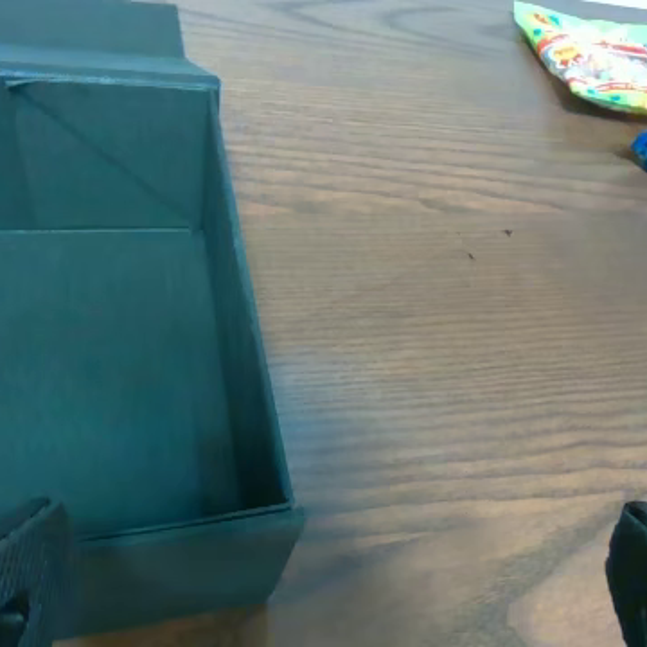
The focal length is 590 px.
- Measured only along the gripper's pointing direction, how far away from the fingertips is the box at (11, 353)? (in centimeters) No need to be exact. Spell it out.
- Thirteen centimetres.
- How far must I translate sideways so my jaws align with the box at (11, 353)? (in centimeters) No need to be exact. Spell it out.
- Left thirteen centimetres.
